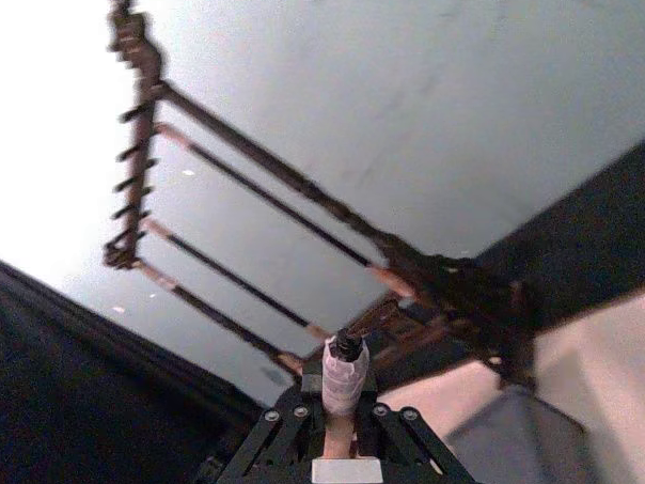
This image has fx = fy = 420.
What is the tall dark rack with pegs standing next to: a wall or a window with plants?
a wall
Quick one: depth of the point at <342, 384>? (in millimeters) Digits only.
136
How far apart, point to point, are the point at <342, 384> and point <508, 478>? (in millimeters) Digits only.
127
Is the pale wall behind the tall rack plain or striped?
plain
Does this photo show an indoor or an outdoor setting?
indoors
